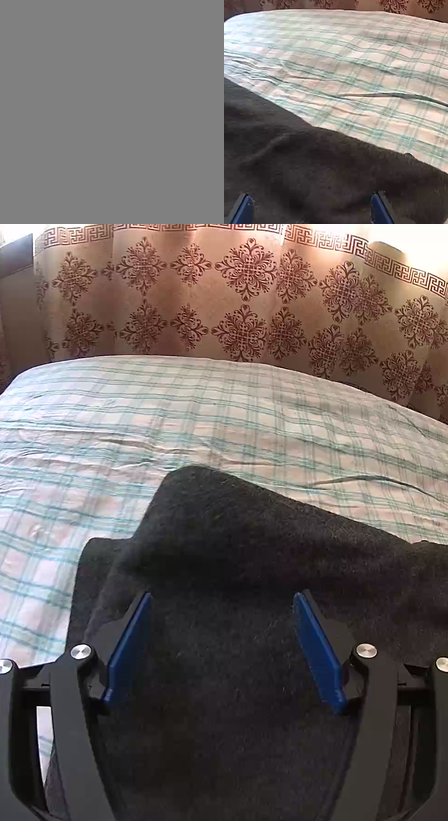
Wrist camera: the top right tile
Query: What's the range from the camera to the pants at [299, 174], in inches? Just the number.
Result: 5.3
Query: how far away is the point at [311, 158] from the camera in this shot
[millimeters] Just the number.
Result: 139
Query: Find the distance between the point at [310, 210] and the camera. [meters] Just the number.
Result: 0.122
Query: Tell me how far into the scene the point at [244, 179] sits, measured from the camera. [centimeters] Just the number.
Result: 13.9
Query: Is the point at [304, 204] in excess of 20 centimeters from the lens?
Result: No.
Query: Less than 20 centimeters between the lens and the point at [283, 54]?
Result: No.
